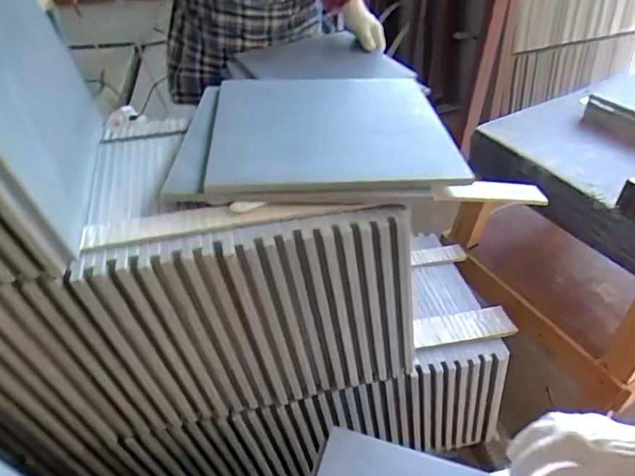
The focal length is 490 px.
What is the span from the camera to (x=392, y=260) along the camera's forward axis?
1.999 feet

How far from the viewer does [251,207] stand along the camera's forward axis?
549 mm

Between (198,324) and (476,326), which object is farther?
(476,326)

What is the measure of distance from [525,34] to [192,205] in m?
1.487

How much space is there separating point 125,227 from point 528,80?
1668 mm

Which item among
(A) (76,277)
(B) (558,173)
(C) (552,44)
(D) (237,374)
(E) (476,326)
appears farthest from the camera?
(C) (552,44)

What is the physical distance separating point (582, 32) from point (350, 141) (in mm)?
1034

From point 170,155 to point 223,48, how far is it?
27.77 inches

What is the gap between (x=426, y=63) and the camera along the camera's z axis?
5.668ft

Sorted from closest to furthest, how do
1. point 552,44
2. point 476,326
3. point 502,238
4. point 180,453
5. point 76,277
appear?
point 76,277 < point 180,453 < point 476,326 < point 502,238 < point 552,44

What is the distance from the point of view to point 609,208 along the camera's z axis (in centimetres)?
84.5

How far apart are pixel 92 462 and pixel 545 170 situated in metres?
0.898

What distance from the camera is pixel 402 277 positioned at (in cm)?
64.2

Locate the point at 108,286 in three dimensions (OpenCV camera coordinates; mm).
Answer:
(-213, 50, 504)

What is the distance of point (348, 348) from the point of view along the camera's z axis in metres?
0.703

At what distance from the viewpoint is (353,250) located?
57.4 cm

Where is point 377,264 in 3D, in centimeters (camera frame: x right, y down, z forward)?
(7.4, 3.3, 60.9)

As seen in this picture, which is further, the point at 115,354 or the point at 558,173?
the point at 558,173

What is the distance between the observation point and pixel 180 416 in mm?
688

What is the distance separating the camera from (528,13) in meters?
1.581

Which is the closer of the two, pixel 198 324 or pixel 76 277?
pixel 76 277

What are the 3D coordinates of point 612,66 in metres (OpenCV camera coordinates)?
(1.108, -0.645, 1.861)

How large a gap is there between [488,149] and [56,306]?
2.587 feet
